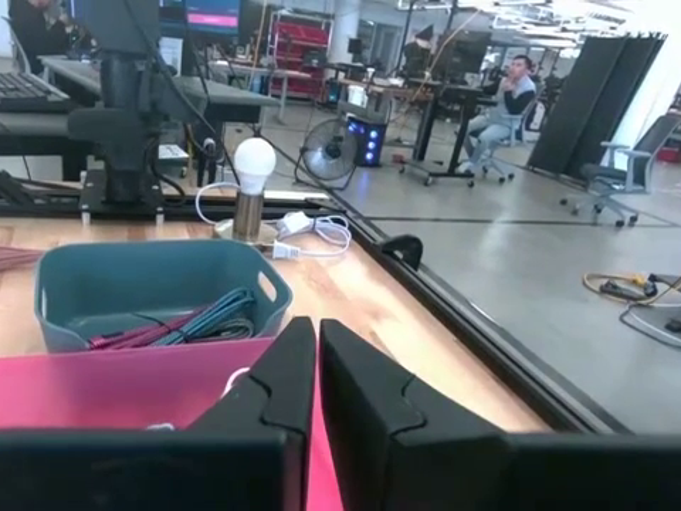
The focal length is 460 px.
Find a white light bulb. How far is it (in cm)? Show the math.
Position in the image: (254, 154)
Endpoints: (255, 138), (255, 195)
Apparent size = 195 - 138 = 57 px
Actual size ≈ 7.6 cm
Depth = focal length × actual size / apparent size = 460 × 7.6 / 57 = 61.3 cm
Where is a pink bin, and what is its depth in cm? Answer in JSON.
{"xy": [128, 389], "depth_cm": 32.7}
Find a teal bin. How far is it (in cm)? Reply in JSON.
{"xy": [107, 283], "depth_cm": 45.5}
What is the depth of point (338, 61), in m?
4.48
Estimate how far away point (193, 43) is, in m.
0.96
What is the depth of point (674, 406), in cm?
182.0
